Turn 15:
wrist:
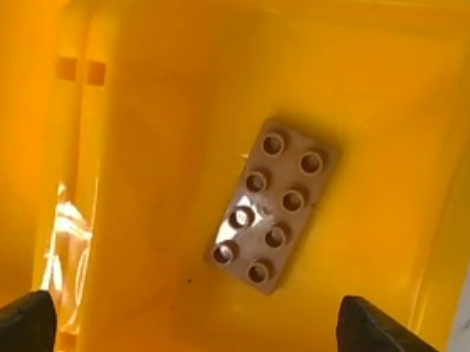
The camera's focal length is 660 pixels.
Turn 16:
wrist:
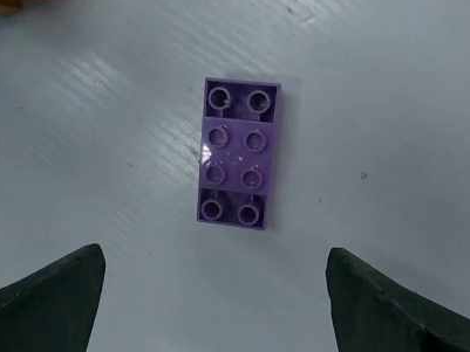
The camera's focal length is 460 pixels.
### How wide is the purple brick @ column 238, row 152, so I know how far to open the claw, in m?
0.032 meters

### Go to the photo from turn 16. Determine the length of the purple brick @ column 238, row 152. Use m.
0.062 meters

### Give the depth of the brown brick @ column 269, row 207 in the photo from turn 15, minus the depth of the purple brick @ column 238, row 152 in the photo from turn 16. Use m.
0.061 meters

